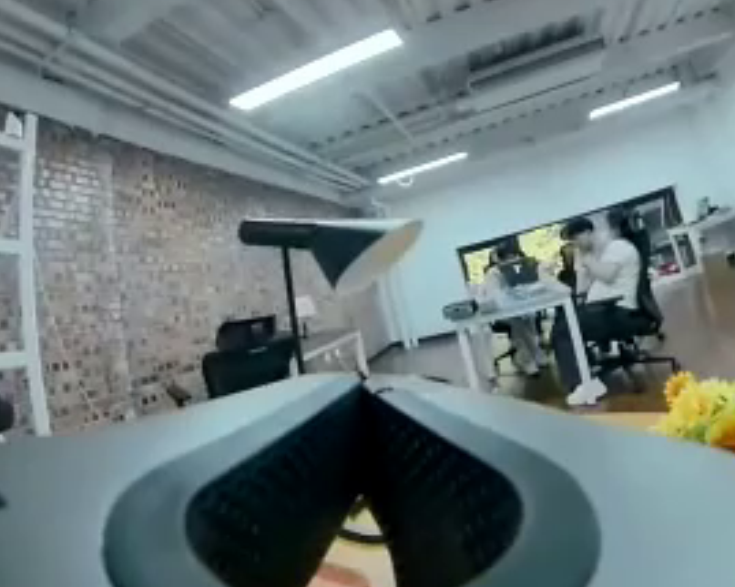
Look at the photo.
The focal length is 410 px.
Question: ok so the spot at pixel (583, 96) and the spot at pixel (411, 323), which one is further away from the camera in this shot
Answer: It would be the spot at pixel (411, 323).

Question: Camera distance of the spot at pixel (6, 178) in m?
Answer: Maybe 1.75 m.

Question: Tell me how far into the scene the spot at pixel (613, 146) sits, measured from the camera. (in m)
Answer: It's roughly 4.67 m from the lens.

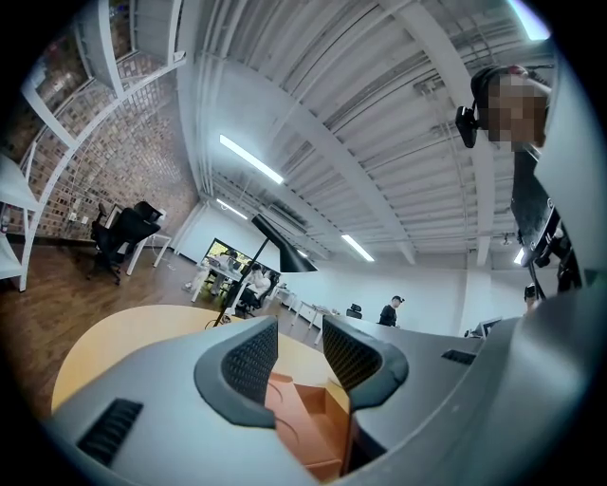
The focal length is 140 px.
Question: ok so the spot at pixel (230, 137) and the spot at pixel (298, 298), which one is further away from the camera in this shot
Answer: It would be the spot at pixel (298, 298).

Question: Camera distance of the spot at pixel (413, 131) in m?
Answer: Maybe 1.15 m.

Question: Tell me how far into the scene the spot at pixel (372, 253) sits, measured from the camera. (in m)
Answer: It's roughly 4.25 m from the lens.

